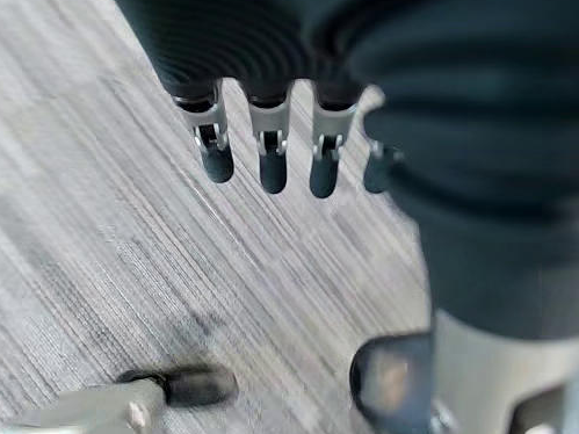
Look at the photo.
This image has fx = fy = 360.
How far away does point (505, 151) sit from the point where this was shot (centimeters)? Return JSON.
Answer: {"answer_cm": 4.6}
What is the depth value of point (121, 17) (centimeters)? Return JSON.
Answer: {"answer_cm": 69.0}
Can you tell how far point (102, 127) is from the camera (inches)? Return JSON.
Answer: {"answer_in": 24.6}
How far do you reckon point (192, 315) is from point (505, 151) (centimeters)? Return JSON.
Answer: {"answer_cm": 58.8}
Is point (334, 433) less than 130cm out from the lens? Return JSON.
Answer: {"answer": true}
